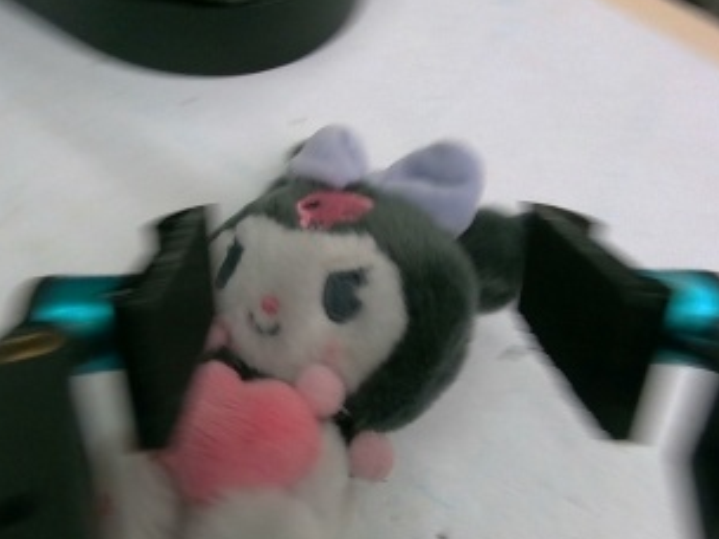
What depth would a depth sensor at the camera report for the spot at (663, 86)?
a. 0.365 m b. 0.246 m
b
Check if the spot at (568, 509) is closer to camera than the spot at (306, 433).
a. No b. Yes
a
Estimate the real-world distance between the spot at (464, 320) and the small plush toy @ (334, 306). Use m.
0.025 m.
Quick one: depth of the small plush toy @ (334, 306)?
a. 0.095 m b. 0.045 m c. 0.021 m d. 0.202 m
a
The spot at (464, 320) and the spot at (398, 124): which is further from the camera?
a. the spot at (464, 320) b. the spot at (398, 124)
b
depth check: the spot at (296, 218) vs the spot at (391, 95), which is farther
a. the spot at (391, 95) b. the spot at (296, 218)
a
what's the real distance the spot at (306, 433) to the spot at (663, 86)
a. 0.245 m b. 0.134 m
a
